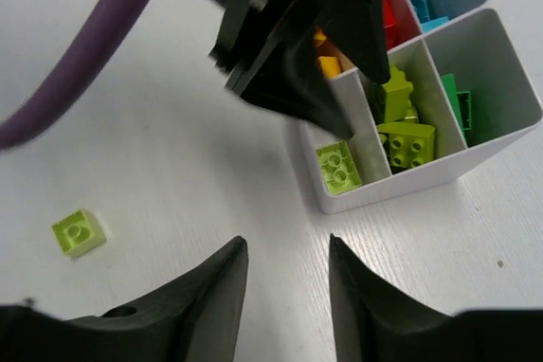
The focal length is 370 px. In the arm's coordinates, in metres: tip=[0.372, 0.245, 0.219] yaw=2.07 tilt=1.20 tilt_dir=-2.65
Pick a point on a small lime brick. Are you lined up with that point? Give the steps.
Small lime brick: at (79, 234)
Spot straight below the gripper: (288, 288)
Error right in the picture ≈ -0.189 m
Error up in the picture ≈ 0.044 m
Picture right, in the arm's axes = (cos(yaw), sin(yaw)) = (cos(2.07), sin(2.07)) = (-0.479, 0.878)
Picture up, in the arm's axes = (-sin(yaw), cos(yaw)) = (-0.878, -0.479)
Move = error right · picture right + error up · picture up = -0.189 · (-0.479, 0.878) + 0.044 · (-0.878, -0.479) = (0.052, -0.187) m
New position = tip + move = (0.372, 0.245) + (0.052, -0.187) = (0.424, 0.058) m
Distance to move = √(0.052² + (-0.187)²) = 0.194 m
Lined up (within 0.02 m)? 0.194 ≥ 0.02, so no
